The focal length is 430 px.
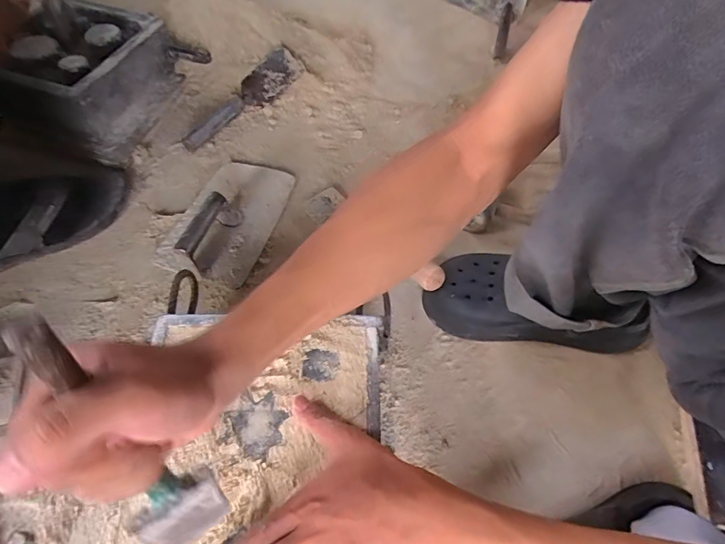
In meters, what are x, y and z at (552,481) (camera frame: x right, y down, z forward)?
(0.210, 0.231, 0.479)

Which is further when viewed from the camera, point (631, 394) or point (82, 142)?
point (82, 142)

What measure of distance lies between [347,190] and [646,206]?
0.565 m

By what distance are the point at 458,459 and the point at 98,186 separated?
2.095ft

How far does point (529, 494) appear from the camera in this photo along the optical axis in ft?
1.554

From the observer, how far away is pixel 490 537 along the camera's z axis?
265 mm

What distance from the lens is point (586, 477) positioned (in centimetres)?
47.8

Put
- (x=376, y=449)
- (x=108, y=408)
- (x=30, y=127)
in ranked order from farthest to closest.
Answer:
1. (x=30, y=127)
2. (x=376, y=449)
3. (x=108, y=408)

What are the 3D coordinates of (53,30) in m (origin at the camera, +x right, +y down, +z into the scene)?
(-0.499, -0.389, 0.683)

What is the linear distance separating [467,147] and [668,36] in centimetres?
16.5

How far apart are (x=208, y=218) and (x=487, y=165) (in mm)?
392

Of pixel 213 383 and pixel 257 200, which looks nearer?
pixel 213 383

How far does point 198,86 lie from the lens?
81.8 cm

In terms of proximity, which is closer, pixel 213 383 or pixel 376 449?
pixel 213 383

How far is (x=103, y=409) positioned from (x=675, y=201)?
24.9 cm

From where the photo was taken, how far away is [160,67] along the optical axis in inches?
30.47

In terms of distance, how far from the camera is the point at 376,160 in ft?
2.558

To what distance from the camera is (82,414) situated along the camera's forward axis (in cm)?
17.5

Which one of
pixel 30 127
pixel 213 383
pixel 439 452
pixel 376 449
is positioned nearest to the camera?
pixel 213 383

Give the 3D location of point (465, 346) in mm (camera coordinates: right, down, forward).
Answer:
(136, 97, 569)

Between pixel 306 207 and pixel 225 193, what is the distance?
0.439 feet

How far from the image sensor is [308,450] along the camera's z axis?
38.0 cm

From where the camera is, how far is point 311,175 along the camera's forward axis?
724mm
